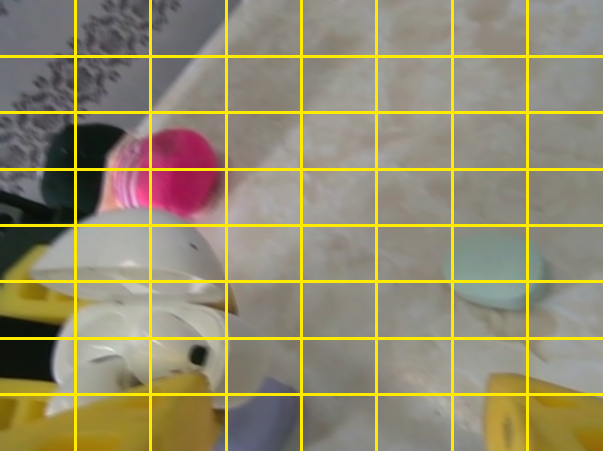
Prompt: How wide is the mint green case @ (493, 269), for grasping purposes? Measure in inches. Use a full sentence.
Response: The mint green case @ (493, 269) has a width of 2.4 in.

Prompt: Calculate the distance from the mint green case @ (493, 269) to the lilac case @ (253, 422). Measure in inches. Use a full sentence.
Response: A string stretched from the mint green case @ (493, 269) to the lilac case @ (253, 422) would measure 6.9 in.

